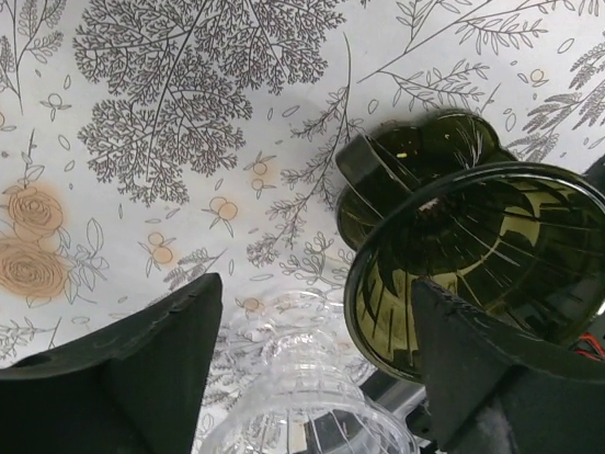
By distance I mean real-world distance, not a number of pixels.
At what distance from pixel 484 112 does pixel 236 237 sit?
0.472ft

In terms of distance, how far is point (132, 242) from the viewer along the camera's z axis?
23.8 centimetres

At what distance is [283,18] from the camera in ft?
0.60

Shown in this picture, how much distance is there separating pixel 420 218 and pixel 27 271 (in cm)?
22.1

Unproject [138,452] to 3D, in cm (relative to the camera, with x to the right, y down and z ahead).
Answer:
(-3.2, 4.4, 8.3)

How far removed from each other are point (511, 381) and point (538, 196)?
4.75 inches

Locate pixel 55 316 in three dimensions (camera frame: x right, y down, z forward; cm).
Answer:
(-15.0, 5.4, 26.3)

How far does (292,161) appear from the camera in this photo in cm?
21.6

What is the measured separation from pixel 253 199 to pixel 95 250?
9.4 centimetres

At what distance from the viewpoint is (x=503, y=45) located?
0.621 feet

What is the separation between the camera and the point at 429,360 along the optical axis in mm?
124

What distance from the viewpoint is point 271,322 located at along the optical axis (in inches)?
10.63

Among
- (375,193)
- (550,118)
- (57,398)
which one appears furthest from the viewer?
(550,118)

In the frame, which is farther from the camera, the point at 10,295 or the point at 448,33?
the point at 10,295

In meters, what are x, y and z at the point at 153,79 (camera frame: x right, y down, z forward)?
(-0.066, -0.066, 0.194)

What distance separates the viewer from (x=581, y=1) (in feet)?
0.59

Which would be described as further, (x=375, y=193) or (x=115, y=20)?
(x=115, y=20)

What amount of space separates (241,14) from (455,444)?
175 mm

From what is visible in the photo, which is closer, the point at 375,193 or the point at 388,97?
the point at 375,193

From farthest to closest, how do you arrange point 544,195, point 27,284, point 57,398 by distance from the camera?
point 27,284, point 544,195, point 57,398

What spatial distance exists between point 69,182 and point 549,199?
22.1cm

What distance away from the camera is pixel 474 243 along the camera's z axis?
0.690ft

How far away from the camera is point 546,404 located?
0.196 feet
